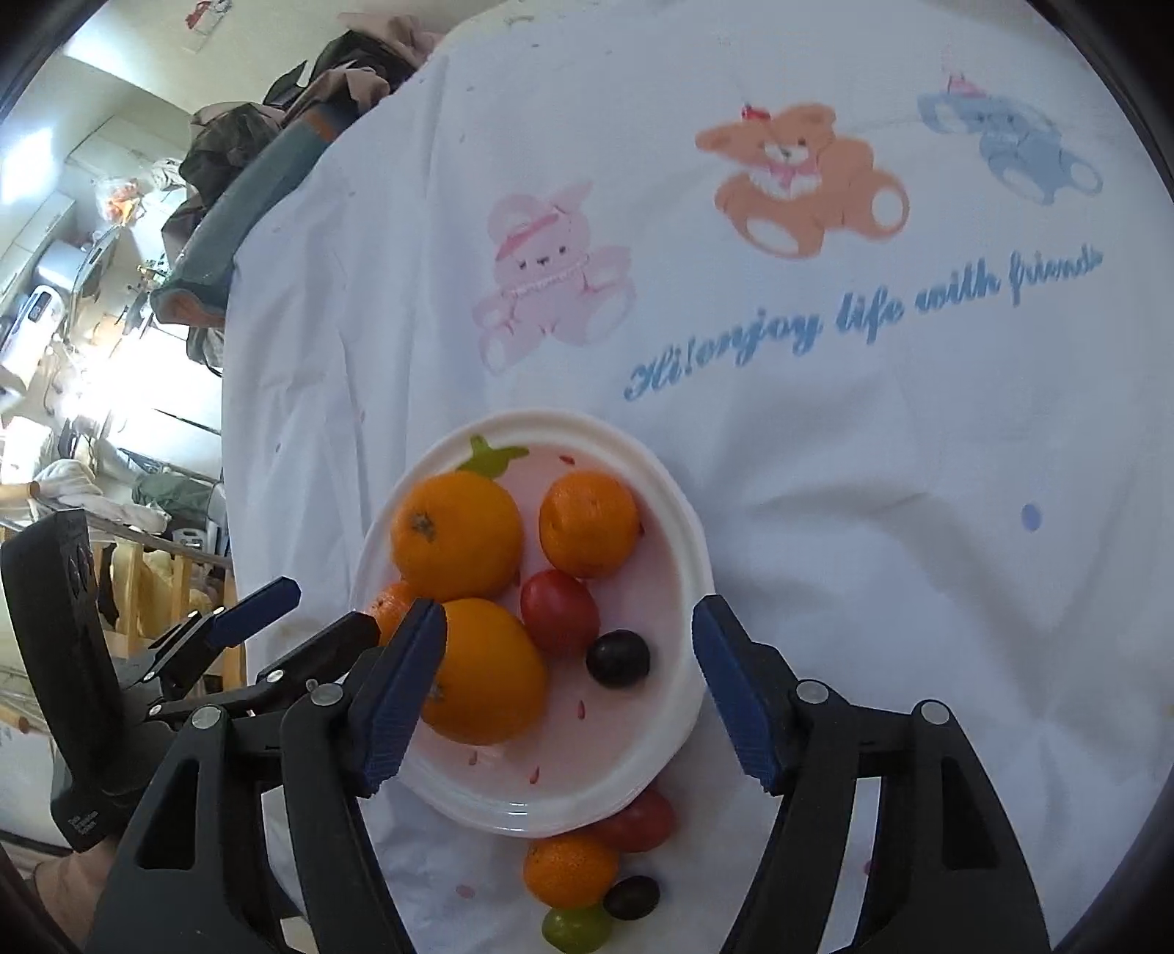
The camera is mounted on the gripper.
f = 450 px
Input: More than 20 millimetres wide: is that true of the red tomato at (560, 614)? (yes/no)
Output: yes
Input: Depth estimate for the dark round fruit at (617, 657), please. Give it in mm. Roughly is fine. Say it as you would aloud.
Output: one hundred sixty-five millimetres
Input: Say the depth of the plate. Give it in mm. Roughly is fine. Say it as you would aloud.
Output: one hundred sixty-six millimetres
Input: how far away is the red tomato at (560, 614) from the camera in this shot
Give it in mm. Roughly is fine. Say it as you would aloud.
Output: one hundred seventy-four millimetres
